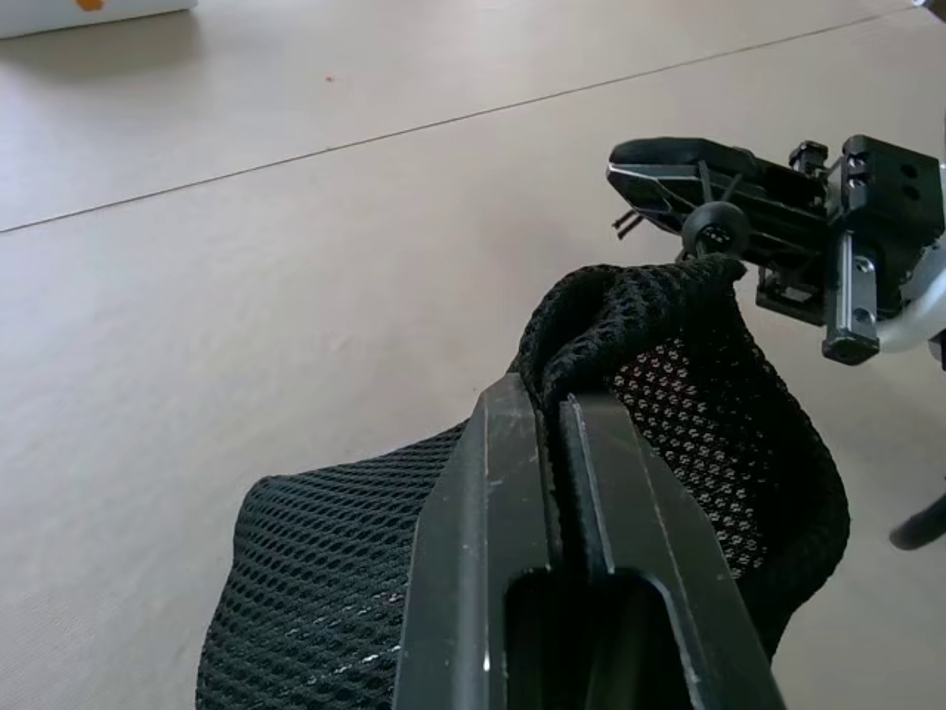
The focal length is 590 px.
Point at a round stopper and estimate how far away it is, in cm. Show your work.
Position in the image: (714, 225)
Edges: (682, 227), (748, 231)
Apparent size = √((748 − 682)² + (231 − 227)²) = 66 px
True size ≈ 2.0 cm
Distance = focal length × true size ÷ apparent size = 590 × 2.0 ÷ 66 = 17.9 cm
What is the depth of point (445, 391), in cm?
21.1
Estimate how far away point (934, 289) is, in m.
0.182
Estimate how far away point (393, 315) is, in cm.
22.0
